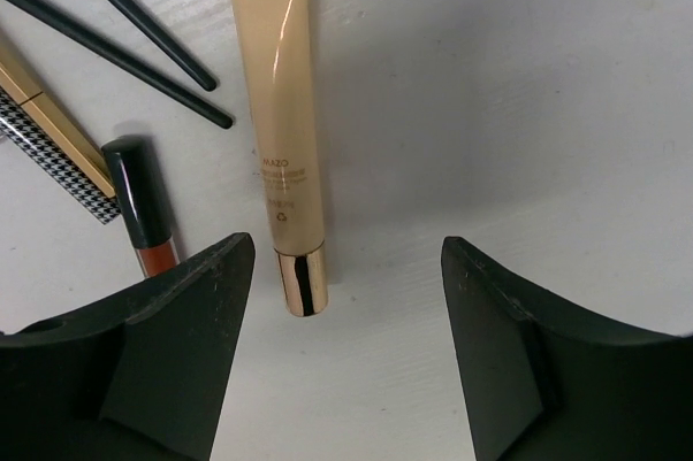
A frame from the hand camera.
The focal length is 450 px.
Prompt: Would the black cap @ (129, 155) survive a crop that discards everything to the right of the gripper?
Response: yes

Prompt: If the picture were flipped upside down, would the black cap @ (129, 155) be below the gold cap @ (303, 271)?
Response: yes

Prompt: To widen the gap between the black cap @ (129, 155) and the gold cap @ (303, 271) by nudging only the gold cap @ (303, 271), which side of the gold cap @ (303, 271) do you touch, left or right, in the camera's view?
Response: left

Prompt: Suppose the image is a map with north at the top. Is the black cap @ (129, 155) north of the gold cap @ (303, 271)?
Response: yes

